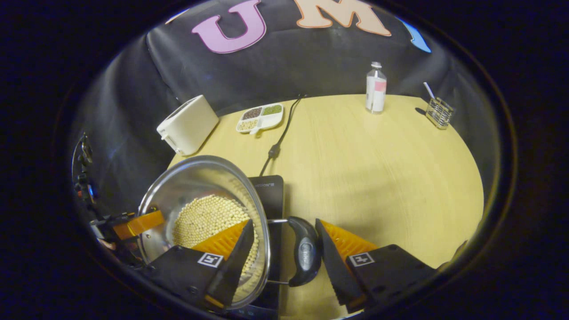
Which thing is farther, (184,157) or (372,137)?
(184,157)

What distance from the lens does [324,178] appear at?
0.276m

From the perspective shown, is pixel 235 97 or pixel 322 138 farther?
pixel 235 97

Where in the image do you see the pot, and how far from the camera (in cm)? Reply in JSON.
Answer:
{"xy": [202, 213], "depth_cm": 20.5}

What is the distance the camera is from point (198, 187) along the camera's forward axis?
8.56 inches

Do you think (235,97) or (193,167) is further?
(235,97)

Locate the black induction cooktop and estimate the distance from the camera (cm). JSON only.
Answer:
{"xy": [271, 191], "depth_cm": 21.3}

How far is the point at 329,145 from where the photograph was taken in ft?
1.083

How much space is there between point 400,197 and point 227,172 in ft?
0.994

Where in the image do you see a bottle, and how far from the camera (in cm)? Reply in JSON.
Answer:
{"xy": [375, 87], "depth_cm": 28.9}

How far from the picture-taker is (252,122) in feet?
1.439

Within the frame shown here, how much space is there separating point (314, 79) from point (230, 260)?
600mm

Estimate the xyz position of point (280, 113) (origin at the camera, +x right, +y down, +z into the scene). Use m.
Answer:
(-0.014, -0.188, 0.434)

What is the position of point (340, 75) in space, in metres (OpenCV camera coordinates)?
(0.212, -0.384, 0.415)

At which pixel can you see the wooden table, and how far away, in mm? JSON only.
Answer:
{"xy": [378, 155], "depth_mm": 276}

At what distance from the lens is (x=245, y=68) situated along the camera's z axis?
0.407 metres

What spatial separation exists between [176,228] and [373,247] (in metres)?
0.309

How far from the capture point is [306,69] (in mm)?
410

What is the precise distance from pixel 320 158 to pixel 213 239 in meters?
0.274

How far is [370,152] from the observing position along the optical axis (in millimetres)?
287

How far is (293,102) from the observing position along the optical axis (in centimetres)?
50.7
